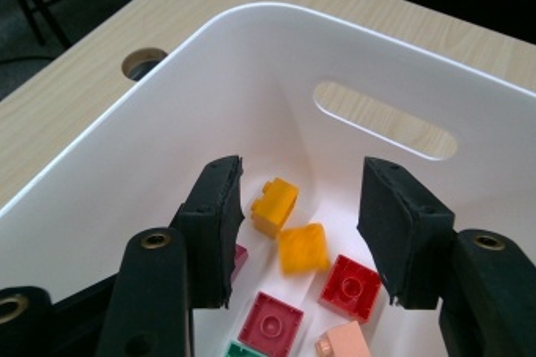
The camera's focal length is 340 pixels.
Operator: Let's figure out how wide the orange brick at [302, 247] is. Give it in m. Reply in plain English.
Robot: A gripper closing on the orange brick at [302, 247] needs an opening of about 0.033 m.
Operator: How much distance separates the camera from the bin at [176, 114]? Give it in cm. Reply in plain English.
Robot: The distance from the camera to the bin at [176, 114] is 16.5 cm.
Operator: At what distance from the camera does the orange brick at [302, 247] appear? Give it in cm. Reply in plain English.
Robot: Measured from the camera, the orange brick at [302, 247] is 23.2 cm away.
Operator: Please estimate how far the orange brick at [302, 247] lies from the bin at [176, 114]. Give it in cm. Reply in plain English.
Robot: The distance from the orange brick at [302, 247] to the bin at [176, 114] is 12.4 cm.
